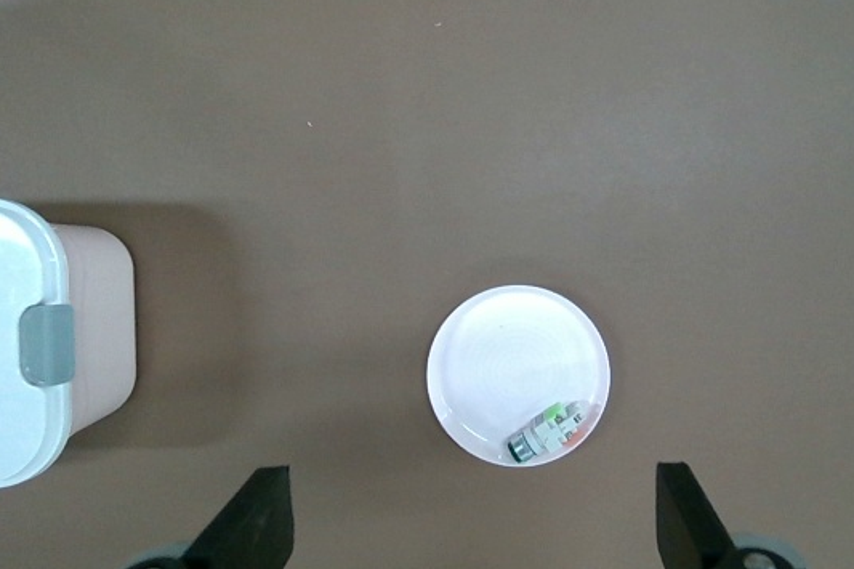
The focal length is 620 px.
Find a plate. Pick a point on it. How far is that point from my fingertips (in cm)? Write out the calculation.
Where the fingertips would meet: at (473, 476), depth ≈ 16.4 cm
Plate: at (516, 351), depth ≈ 64.3 cm
Forward = object depth - fingertip depth = 64.3 - 16.4 = 47.9 cm
Right of the fingertips ≈ 1.3 cm
Down from the fingertips ≈ 4.5 cm
Distance = sqrt(forward^2 + right^2 + down^2) = sqrt(47.9^2 + 1.3^2 + 4.5^2) = 48.1 cm
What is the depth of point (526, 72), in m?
0.635
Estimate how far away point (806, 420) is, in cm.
63.9
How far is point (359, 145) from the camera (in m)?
0.643
